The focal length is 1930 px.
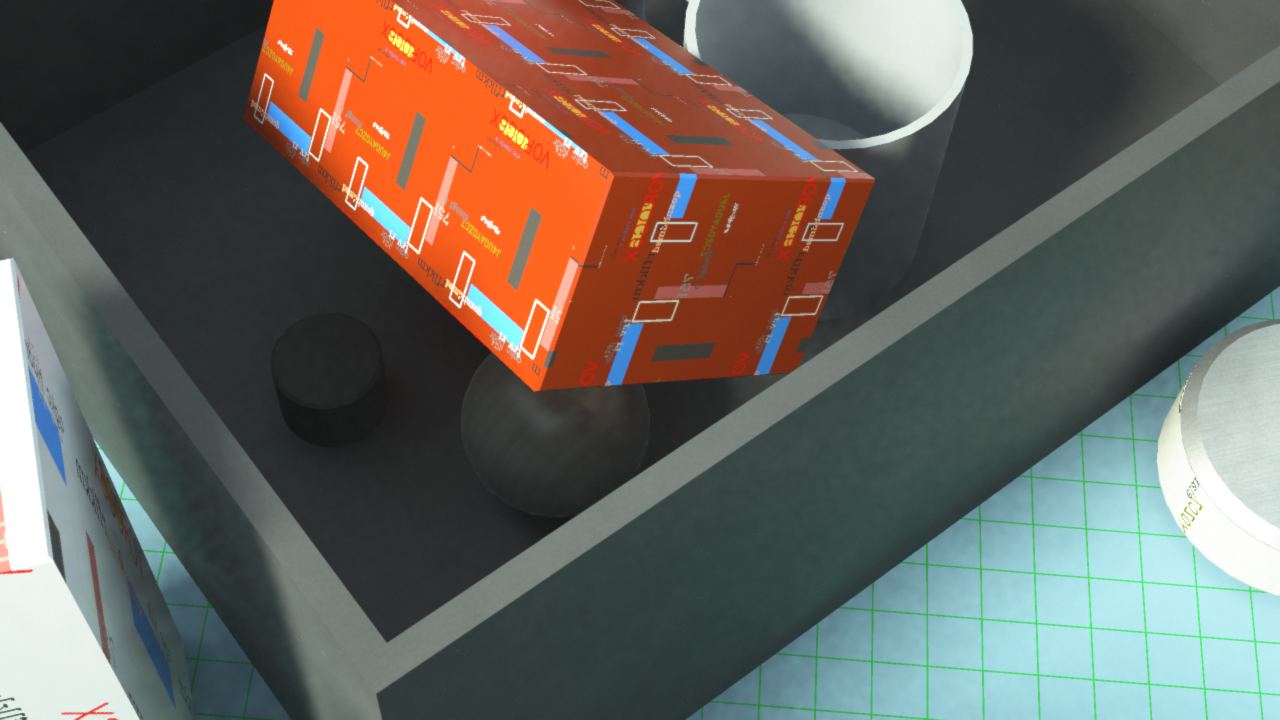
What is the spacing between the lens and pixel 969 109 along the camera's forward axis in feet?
2.238

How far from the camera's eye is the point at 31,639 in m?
0.388

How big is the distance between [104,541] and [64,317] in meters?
0.077

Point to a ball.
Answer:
(552, 440)

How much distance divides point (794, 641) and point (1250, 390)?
16.0 centimetres

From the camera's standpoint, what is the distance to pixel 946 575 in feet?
1.950

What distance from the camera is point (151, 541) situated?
59.0 centimetres

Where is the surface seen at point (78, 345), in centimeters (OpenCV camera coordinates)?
(-14.6, -0.4, 50.1)

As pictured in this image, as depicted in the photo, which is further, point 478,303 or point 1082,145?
point 1082,145

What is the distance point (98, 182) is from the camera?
2.140 ft

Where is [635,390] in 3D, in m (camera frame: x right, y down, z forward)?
(-0.001, 0.009, 0.570)

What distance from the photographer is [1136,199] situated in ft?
1.559

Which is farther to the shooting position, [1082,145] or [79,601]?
[1082,145]

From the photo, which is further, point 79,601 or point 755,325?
point 755,325

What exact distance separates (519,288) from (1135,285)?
0.175 meters

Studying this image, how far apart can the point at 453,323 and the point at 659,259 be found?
0.542 feet

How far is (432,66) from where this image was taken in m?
0.503

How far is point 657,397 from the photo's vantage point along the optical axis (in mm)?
619
